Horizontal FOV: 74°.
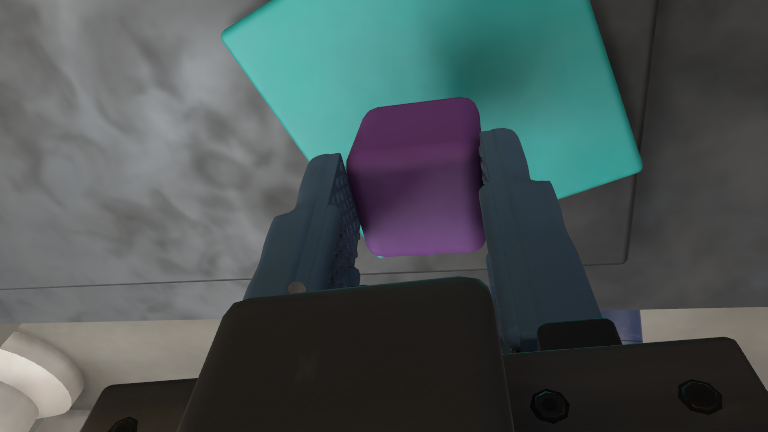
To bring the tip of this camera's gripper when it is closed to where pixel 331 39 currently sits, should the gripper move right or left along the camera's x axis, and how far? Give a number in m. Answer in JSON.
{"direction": "left", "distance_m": 0.030}

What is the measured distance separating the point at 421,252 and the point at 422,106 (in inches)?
1.87

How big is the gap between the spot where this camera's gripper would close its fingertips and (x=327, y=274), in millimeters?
56

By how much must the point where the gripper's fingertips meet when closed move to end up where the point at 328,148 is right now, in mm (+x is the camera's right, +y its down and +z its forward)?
(-34, -19, 68)

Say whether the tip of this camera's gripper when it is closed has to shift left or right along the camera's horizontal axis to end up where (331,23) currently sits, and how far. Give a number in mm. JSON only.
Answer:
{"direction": "left", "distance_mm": 30}

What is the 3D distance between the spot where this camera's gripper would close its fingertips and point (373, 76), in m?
0.064

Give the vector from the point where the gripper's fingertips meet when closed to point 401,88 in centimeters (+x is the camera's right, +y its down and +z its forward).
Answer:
(-0.3, -4.0, 4.6)

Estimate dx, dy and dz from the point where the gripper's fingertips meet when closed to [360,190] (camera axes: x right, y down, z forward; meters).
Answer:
(-0.017, 0.003, -0.007)

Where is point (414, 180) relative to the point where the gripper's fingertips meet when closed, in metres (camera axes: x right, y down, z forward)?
(-0.001, 0.001, -0.012)

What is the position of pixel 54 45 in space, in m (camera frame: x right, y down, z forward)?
(-0.145, -0.075, 0.223)

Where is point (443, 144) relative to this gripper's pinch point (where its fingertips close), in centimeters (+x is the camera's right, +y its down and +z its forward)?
(0.7, -0.9, -1.5)

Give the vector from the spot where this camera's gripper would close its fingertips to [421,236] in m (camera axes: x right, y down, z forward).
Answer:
(0.002, 0.017, 0.000)

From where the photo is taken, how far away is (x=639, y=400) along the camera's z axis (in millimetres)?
63

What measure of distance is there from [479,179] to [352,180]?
0.037 m

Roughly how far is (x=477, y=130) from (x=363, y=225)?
0.150 feet

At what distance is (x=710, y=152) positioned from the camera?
228mm

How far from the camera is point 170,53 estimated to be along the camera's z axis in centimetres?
21.7

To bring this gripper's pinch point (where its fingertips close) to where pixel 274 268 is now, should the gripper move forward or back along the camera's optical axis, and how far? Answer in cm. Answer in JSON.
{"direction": "back", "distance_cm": 4.4}

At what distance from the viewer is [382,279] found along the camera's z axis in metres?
0.306

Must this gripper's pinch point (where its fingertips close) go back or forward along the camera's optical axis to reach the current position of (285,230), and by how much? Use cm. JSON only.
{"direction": "back", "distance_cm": 3.4}
